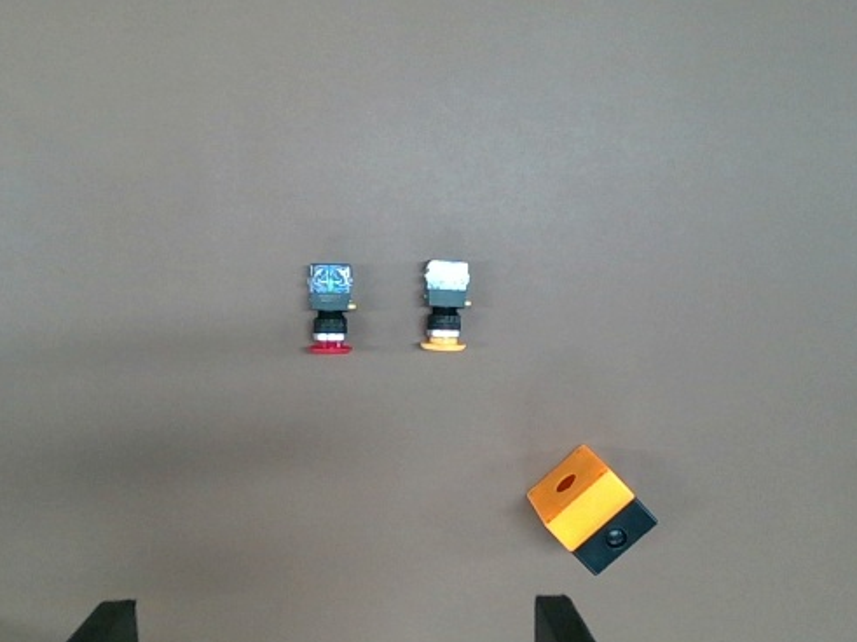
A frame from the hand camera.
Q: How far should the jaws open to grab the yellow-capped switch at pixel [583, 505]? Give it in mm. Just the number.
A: 90
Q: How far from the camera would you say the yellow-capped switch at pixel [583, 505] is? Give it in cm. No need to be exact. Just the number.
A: 55
